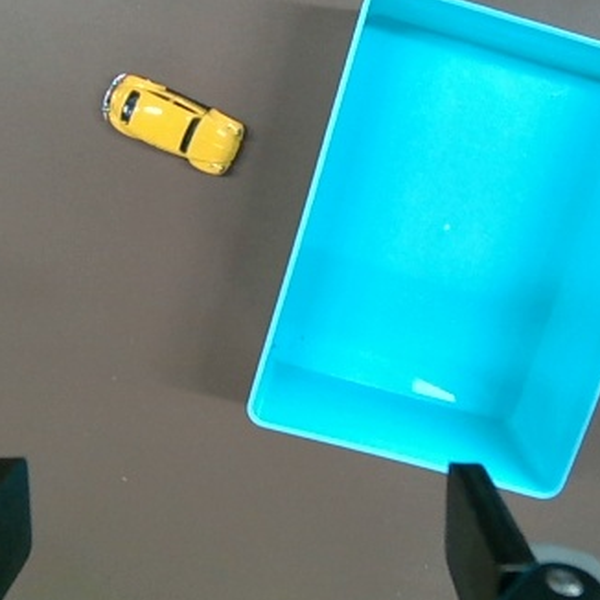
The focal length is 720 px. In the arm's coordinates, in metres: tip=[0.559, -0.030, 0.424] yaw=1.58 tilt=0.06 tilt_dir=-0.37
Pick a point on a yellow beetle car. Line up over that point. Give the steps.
Yellow beetle car: pixel (146, 111)
Where the gripper would land: (283, 206)
Gap right in the image ≈ -0.102 m
Gap up in the image ≈ 0.078 m
Image right, in the arm's axes = (cos(yaw), sin(yaw)) = (cos(1.58), sin(1.58)) = (-0.009, 1.000)
Image up, in the arm's axes = (-sin(yaw), cos(yaw)) = (-1.000, -0.009)
Move = gap right · image right + gap up · image up = -0.102 · (-0.009, 1.000) + 0.078 · (-1.000, -0.009) = (-0.077, -0.103) m
New position = tip + move = (0.559, -0.030) + (-0.077, -0.103) = (0.482, -0.133) m
Length of the move = √((-0.077)² + (-0.103)²) = 0.129 m
Lined up already (within 0.02 m)? 0.129 ≥ 0.02, so no
